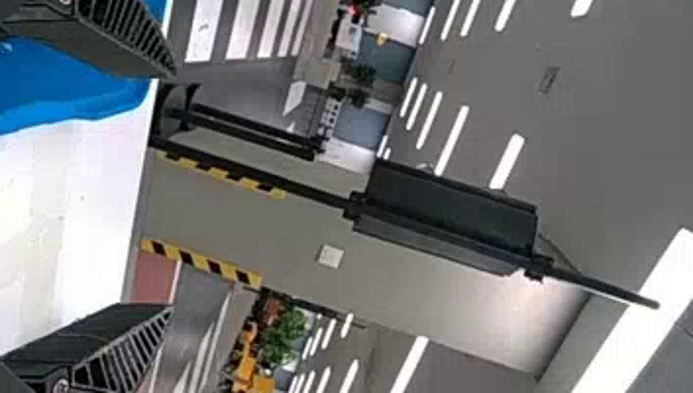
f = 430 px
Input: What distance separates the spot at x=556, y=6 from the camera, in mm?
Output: roughly 4365 millimetres
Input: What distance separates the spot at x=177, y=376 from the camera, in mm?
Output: roughly 4958 millimetres
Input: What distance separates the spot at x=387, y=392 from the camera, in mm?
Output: roughly 5762 millimetres
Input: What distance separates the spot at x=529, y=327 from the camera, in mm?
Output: roughly 2602 millimetres
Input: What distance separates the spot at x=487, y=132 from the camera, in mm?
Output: roughly 5158 millimetres
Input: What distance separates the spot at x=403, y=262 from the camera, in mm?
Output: roughly 2515 millimetres
